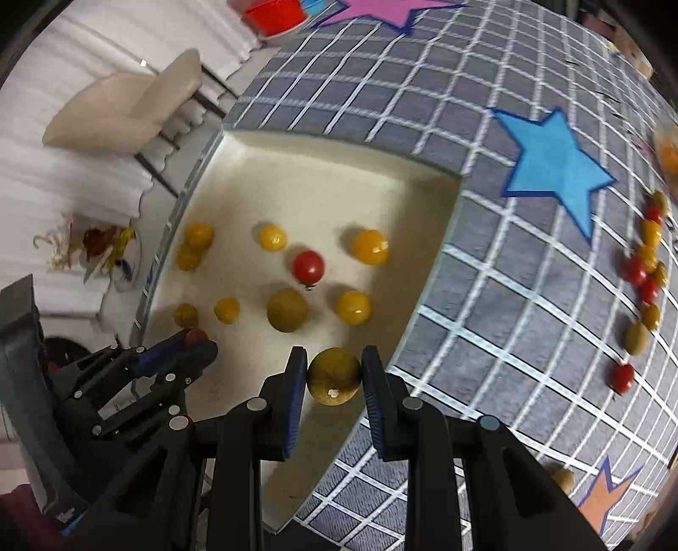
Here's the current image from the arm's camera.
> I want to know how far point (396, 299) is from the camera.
Around 15.8 centimetres.
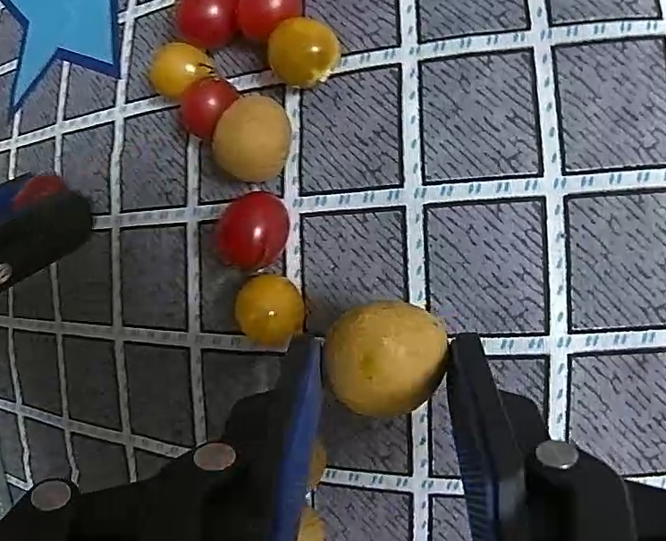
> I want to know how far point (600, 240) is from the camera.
Around 13.1 centimetres.
